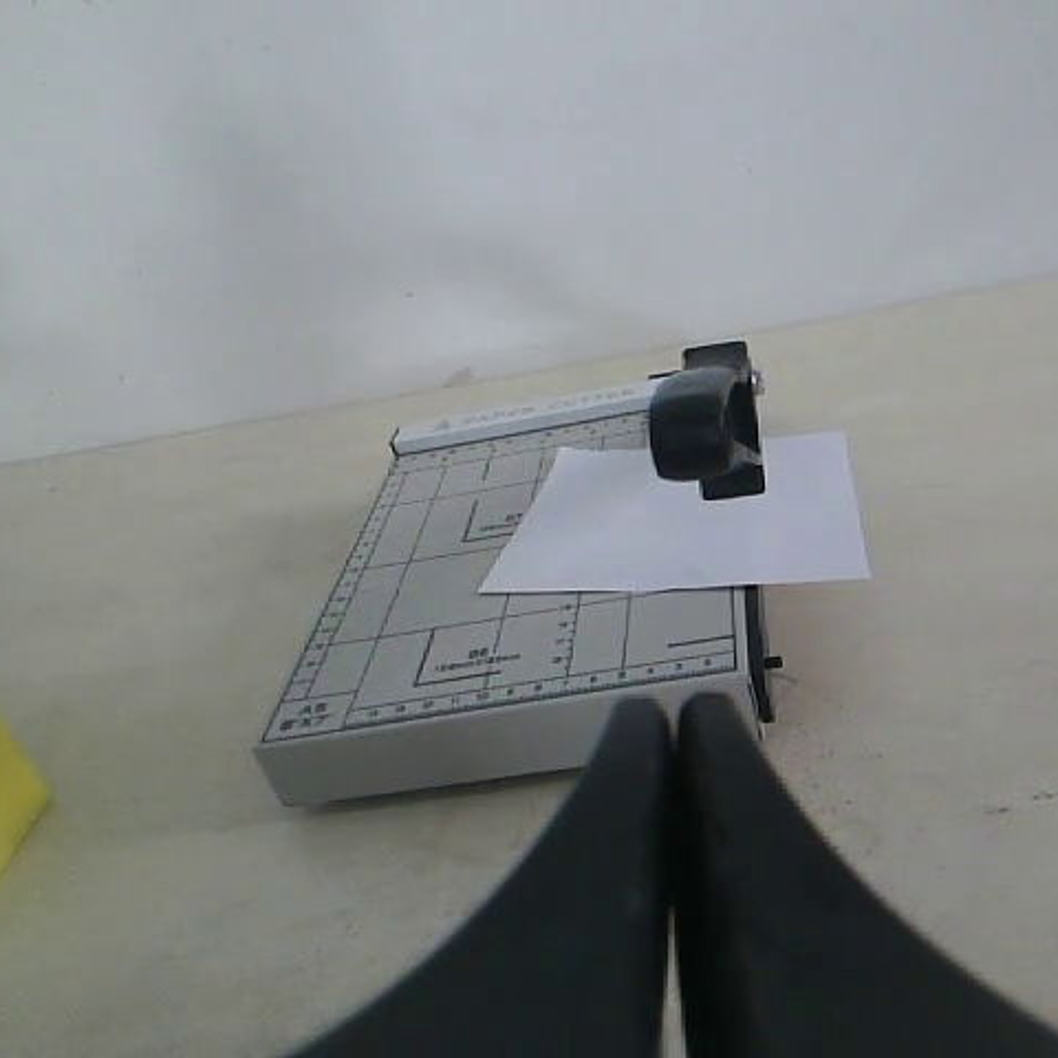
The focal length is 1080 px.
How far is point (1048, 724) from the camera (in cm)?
36.5
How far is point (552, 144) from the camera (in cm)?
62.8
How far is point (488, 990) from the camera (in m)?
0.07
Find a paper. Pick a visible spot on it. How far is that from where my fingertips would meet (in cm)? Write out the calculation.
Where the fingertips would meet: pixel (672, 770), depth: about 12.0 cm
Paper: pixel (609, 527), depth: about 45.6 cm
Ahead = object depth - fingertip depth = 45.6 - 12.0 = 33.6 cm
Right of the fingertips: about -2.8 cm
Down from the fingertips: about -1.3 cm
Total distance = sqrt(ahead^2 + right^2 + down^2) = sqrt(33.6^2 + (-2.8)^2 + (-1.3)^2) = 33.7 cm
